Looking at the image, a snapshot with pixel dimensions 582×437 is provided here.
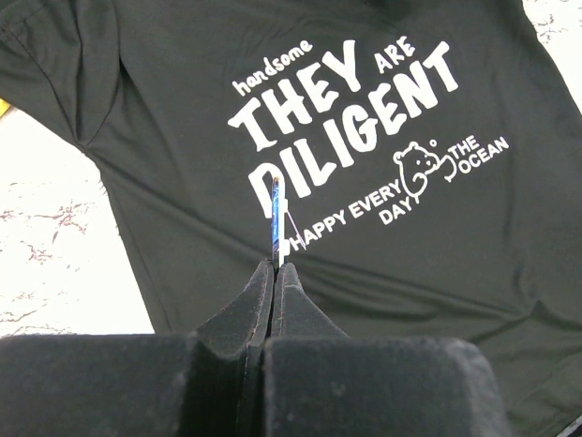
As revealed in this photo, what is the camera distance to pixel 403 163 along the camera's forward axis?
1.145ft

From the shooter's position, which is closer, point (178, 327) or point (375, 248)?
point (178, 327)

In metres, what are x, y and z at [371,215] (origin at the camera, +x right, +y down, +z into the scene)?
(0.074, -0.003, 0.339)

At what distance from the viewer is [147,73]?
323 mm

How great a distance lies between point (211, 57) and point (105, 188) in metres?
0.152

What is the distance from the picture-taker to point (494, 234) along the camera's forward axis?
352 millimetres

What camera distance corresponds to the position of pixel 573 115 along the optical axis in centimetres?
38.0

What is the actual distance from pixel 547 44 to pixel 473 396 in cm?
48.7

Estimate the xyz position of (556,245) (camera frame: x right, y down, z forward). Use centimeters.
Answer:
(26.4, 2.7, 35.9)

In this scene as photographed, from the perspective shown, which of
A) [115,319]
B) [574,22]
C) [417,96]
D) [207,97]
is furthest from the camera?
[574,22]

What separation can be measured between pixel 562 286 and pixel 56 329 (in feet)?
1.521

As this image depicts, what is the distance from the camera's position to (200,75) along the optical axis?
33.7cm

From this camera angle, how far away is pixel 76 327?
0.300 metres

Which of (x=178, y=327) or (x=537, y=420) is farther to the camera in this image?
(x=537, y=420)

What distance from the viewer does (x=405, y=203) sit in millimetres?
344

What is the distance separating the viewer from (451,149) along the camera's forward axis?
356mm

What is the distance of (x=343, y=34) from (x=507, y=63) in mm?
171

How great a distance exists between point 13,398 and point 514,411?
0.415m

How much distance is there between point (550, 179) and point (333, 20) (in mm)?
270

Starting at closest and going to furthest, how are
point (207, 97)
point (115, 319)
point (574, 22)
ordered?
point (115, 319) < point (207, 97) < point (574, 22)

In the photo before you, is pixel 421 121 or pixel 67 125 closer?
pixel 67 125

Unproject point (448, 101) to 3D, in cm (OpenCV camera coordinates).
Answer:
(15.6, -11.6, 36.2)

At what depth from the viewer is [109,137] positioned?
0.318 m
